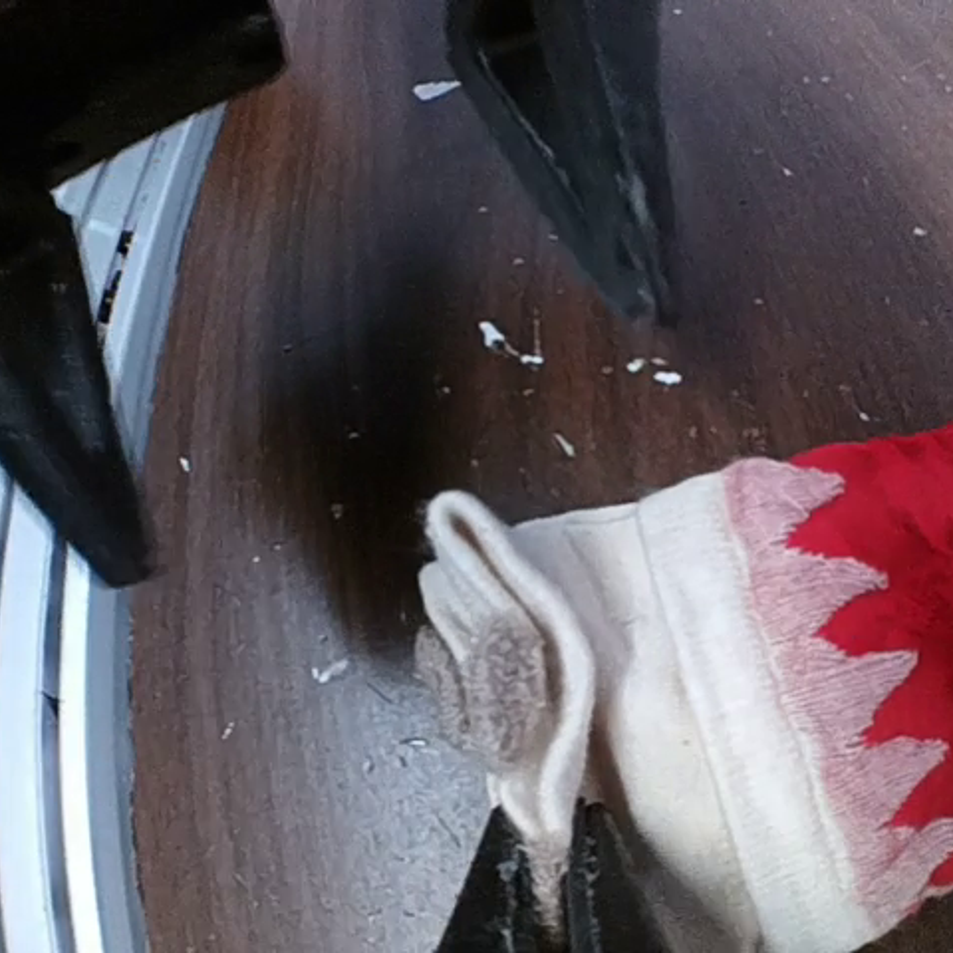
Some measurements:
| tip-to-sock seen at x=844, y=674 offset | 4 cm right, 3 cm up and 1 cm forward |
